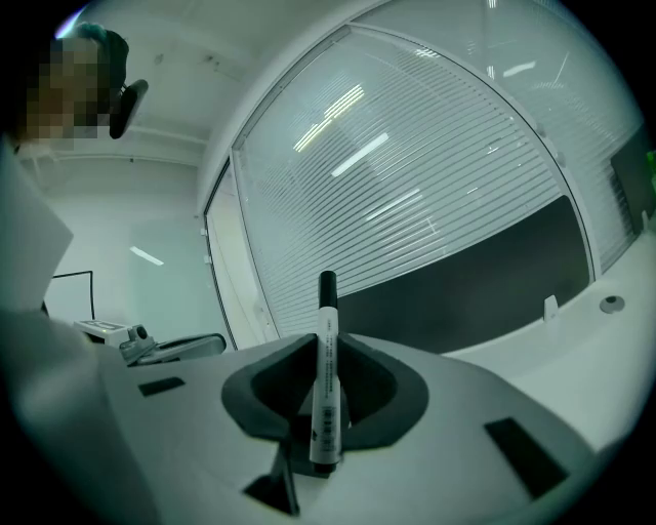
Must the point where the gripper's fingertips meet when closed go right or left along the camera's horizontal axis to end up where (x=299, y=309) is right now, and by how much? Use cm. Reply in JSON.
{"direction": "left", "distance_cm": 10.7}

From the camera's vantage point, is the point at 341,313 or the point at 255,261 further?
the point at 255,261

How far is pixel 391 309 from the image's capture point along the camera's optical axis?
38.7 cm

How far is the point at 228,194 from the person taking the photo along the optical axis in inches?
53.01

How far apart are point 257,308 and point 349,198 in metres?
1.81

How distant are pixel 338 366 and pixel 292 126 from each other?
902 millimetres

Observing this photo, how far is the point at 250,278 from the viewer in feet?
5.70

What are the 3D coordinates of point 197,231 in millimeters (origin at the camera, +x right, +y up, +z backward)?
(-1426, 306, -1407)

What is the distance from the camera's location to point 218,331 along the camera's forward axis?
1.24 m

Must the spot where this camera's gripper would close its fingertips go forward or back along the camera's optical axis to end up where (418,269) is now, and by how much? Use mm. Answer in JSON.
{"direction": "forward", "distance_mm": 235}

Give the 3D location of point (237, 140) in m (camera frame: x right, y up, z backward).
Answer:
(-0.709, 0.941, -0.955)

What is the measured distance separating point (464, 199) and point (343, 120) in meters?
0.49

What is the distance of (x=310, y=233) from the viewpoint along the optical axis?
0.58m

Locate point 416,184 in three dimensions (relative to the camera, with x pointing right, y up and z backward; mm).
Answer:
(240, 199, -353)

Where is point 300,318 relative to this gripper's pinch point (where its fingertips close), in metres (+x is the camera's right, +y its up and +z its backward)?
(-0.104, -0.206, -0.537)

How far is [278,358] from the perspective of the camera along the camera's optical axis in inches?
2.64

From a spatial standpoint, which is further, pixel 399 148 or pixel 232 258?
pixel 232 258

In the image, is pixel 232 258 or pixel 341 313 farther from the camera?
pixel 232 258

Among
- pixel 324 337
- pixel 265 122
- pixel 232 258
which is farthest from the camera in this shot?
pixel 232 258

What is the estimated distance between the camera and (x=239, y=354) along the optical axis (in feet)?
0.21

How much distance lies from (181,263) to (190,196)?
900 millimetres

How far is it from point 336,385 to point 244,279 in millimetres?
1940

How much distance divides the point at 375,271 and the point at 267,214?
1.956 feet

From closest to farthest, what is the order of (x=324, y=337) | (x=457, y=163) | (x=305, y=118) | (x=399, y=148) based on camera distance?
(x=324, y=337), (x=457, y=163), (x=399, y=148), (x=305, y=118)

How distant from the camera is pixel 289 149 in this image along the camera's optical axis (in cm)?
62.4

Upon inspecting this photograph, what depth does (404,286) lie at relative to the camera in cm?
36.4

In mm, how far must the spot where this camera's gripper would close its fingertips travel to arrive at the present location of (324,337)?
9
